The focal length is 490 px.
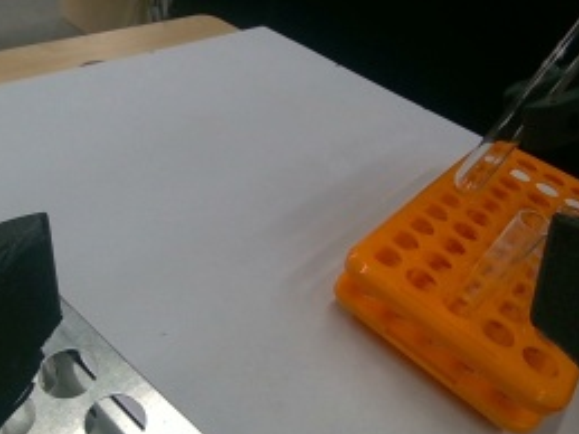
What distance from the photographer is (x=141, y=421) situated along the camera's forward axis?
0.15 metres

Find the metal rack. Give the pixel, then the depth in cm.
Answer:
(106, 432), 14.1 cm

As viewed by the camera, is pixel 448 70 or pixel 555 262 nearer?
pixel 555 262

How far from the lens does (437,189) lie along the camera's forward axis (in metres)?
0.35

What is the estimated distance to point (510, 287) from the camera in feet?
0.94

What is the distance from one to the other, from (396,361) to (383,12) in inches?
43.79

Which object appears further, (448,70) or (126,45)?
(448,70)

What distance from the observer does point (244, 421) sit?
0.23 m

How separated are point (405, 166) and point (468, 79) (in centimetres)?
77.9

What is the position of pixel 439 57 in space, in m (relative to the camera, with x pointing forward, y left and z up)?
(1.160, -0.343, 0.371)

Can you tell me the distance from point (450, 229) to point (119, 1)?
1.89m

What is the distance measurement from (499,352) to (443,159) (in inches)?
10.90

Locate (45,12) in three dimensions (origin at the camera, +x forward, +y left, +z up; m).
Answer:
(2.113, 1.116, 0.940)

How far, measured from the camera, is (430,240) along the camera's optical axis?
11.85 inches

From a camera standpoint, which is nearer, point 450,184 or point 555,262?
point 555,262

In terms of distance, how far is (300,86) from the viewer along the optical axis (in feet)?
1.78

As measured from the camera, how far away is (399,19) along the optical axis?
1.20 m

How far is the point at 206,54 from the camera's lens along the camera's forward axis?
0.55 metres
